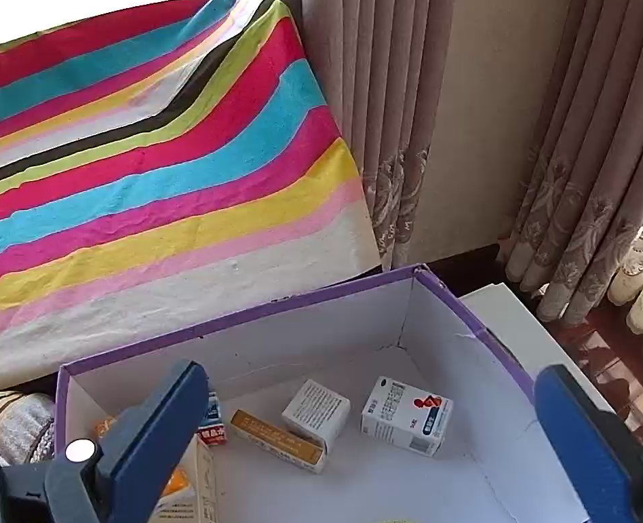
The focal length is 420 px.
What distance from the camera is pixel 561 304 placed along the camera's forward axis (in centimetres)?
90.1

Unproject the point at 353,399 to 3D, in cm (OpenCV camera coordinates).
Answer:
(2.7, 12.4, 36.2)

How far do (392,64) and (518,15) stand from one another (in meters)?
0.303

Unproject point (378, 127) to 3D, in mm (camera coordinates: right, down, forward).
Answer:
(89, -216, 648)

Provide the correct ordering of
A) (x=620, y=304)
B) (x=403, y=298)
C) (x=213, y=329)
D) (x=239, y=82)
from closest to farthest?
1. (x=213, y=329)
2. (x=403, y=298)
3. (x=239, y=82)
4. (x=620, y=304)

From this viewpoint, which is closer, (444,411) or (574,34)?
(444,411)

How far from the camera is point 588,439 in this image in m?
0.070

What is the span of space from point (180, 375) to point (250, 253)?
24.8 cm

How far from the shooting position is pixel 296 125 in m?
0.407

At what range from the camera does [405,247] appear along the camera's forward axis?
94.1 cm

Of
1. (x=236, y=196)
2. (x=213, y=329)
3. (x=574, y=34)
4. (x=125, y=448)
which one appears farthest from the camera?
(x=574, y=34)

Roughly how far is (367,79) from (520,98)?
0.418 m

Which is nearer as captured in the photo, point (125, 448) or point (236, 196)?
point (125, 448)

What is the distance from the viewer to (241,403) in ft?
1.159

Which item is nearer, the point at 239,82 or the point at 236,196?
the point at 236,196

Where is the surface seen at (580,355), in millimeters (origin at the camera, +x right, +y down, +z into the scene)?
(706, 269, 975)

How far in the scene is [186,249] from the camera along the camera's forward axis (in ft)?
1.150

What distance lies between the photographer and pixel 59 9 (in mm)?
547

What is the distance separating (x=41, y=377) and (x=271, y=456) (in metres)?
0.197

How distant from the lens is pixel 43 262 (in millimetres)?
336

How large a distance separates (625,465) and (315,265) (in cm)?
28.9

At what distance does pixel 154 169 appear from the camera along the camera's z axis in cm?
44.1

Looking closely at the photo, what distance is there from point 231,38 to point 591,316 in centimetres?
114.3
